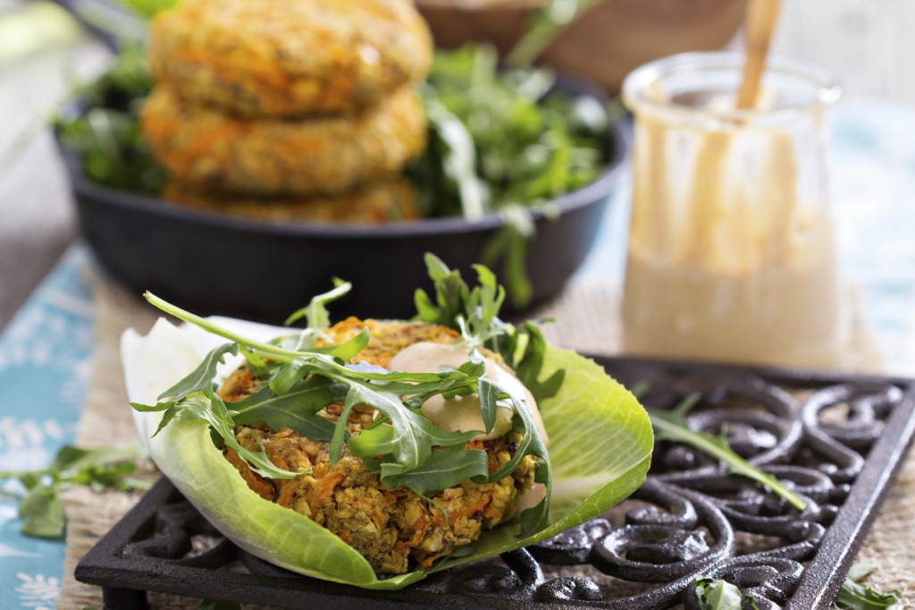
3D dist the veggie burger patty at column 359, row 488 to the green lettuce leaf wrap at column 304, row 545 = 0.8 in
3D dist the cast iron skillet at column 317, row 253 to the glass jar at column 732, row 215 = 5.7 in
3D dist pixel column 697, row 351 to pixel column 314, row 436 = 8.3 in
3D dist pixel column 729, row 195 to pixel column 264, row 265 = 6.5 in
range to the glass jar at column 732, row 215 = 23.2 in
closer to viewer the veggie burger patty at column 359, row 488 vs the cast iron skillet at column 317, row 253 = The veggie burger patty
